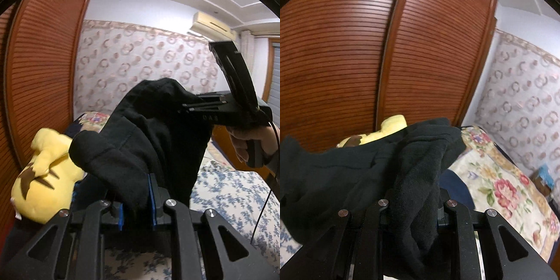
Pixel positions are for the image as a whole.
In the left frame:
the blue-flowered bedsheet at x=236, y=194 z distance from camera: 12.2 inches.
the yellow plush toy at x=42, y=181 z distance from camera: 11.7 inches.
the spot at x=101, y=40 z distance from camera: 58.9 inches.
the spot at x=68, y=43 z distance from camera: 26.4 inches.
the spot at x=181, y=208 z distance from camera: 2.6 inches.
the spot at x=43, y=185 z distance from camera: 11.4 inches.
